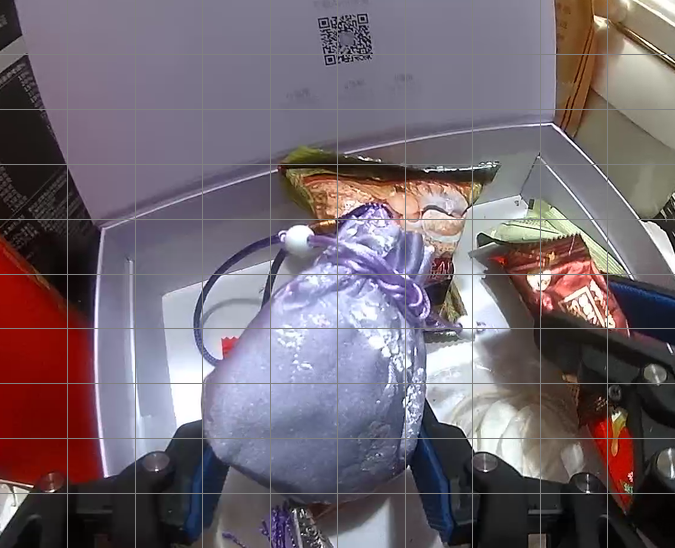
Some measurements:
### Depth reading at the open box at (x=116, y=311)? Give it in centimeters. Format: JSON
{"value_cm": 11.4}

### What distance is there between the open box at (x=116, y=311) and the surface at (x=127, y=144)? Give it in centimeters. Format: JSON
{"value_cm": 6.0}

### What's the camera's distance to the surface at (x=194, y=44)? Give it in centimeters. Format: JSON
{"value_cm": 9.8}

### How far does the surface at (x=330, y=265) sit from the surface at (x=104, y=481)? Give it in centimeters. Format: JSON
{"value_cm": 7.8}

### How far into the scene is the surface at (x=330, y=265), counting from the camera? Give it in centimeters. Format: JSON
{"value_cm": 8.7}

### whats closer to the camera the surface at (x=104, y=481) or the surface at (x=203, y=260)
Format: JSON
{"value": "surface at (x=104, y=481)"}

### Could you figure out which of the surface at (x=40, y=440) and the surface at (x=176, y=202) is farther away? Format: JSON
{"value": "surface at (x=176, y=202)"}

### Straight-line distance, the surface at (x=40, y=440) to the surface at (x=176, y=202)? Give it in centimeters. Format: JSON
{"value_cm": 9.8}

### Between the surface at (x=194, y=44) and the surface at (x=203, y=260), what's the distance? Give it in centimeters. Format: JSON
{"value_cm": 9.3}

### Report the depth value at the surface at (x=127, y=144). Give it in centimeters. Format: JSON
{"value_cm": 11.0}

